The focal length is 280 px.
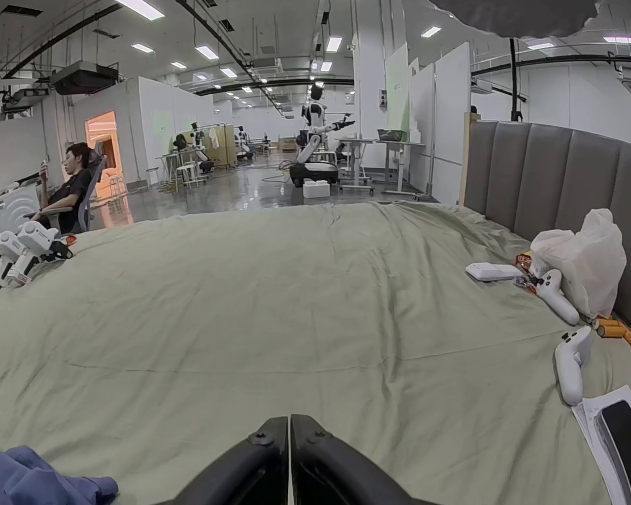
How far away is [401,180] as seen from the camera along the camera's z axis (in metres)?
3.77

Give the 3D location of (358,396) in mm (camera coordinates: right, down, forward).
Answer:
(46, 145, 253)

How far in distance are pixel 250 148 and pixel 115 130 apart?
11.344ft

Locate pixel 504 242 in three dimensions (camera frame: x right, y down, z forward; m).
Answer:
(0.514, -0.047, 0.646)

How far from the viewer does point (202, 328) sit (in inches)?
14.00

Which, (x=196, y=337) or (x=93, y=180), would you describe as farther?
(x=93, y=180)

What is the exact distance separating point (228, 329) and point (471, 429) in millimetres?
323

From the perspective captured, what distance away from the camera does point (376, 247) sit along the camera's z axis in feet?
2.02

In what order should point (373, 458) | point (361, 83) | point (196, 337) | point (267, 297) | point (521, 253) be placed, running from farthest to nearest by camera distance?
1. point (361, 83)
2. point (521, 253)
3. point (267, 297)
4. point (196, 337)
5. point (373, 458)

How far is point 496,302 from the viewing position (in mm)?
408

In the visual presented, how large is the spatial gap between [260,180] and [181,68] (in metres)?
4.25

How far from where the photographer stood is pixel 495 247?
0.60 meters

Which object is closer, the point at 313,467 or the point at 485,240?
the point at 313,467

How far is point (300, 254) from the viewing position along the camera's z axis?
586 mm

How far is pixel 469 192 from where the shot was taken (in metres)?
0.97

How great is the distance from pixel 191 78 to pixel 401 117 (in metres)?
5.57

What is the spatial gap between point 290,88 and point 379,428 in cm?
727.7

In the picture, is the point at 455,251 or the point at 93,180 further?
the point at 93,180

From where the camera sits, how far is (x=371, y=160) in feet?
16.95

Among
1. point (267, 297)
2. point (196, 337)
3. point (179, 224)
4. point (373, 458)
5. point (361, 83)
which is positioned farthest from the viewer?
point (361, 83)

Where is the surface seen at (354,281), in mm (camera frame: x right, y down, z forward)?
(69, 49, 478)

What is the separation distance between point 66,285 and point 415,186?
4126 mm

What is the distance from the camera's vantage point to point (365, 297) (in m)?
0.43
